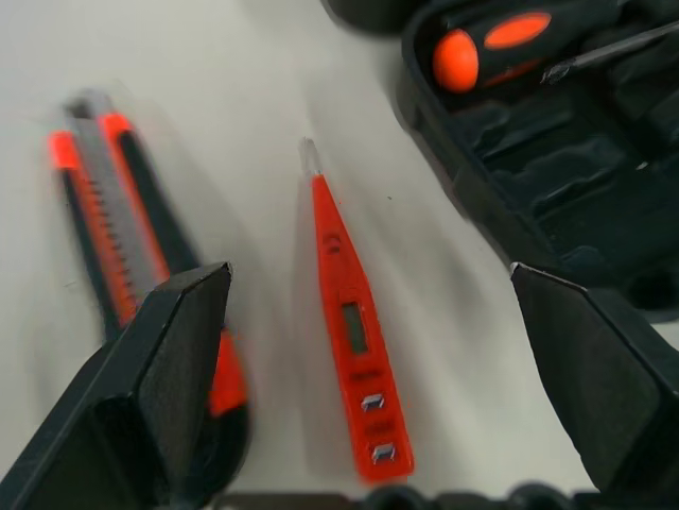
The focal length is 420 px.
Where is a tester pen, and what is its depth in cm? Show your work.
Location: (349, 329)
Edge pixels: (324, 315), (374, 303)
Span in pixels = √((374 − 324)² + (315 − 303)²) = 51 px
True span ≈ 1.7 cm
Distance from the camera = focal length × true span ÷ span in pixels = 420 × 1.7 ÷ 51 = 14.0 cm
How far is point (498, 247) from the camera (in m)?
0.15
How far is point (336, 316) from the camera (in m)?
0.14
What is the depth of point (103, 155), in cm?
15.3
